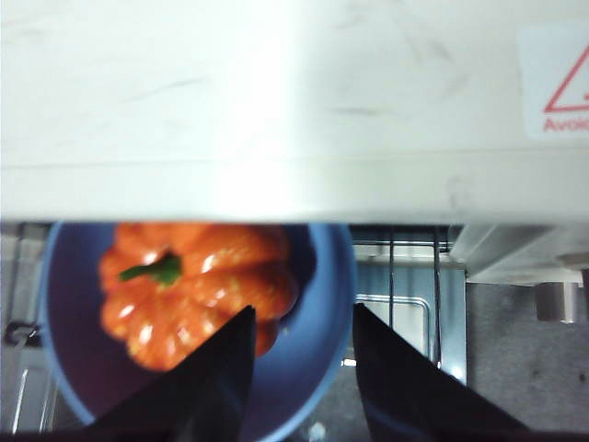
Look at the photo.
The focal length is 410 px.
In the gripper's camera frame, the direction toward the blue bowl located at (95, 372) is down.
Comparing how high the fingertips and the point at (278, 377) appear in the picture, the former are higher.
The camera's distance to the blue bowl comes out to 179 mm.
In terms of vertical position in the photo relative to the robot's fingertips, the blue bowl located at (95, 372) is further down.
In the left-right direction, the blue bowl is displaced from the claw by 90 mm to the left.
